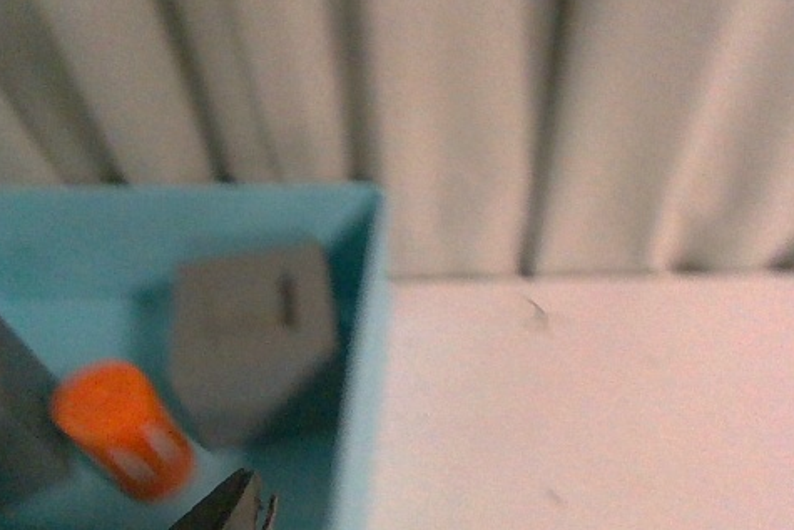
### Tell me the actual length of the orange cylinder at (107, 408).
About 8.9 centimetres

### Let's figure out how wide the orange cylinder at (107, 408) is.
About 4.2 centimetres

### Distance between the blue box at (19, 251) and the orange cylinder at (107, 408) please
About 19.1 centimetres

